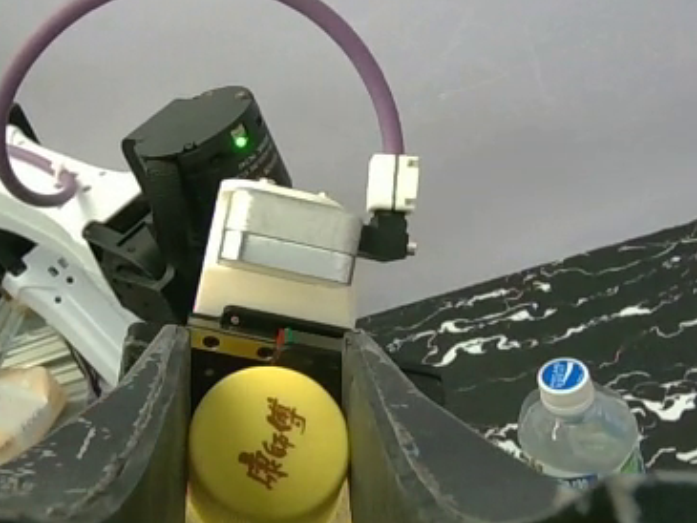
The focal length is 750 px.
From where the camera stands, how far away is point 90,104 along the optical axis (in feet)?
2.595

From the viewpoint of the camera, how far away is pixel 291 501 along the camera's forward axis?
0.124 meters

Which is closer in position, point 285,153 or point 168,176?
point 168,176

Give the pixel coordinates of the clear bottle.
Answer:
[579,424]

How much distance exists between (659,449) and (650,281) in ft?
0.684

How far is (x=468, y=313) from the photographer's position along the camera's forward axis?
0.836 meters

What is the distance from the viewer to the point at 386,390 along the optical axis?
108 millimetres

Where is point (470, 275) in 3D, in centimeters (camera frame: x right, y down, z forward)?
(13.9, 1.6, 87.9)

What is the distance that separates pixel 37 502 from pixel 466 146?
789 millimetres

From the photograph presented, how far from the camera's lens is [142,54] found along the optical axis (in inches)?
30.00

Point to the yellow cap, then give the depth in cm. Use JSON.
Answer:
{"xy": [268, 460], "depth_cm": 12.6}

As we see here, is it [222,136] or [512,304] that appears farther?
[512,304]

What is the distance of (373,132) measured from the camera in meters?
0.815

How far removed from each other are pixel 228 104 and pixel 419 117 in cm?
51.8

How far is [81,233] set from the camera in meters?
0.403

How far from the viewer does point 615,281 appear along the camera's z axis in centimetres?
79.8

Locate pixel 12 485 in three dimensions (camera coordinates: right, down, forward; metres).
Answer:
(-0.033, 0.022, 0.071)

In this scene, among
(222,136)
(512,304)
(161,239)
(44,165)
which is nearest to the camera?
(222,136)

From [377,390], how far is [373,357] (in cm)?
1.5
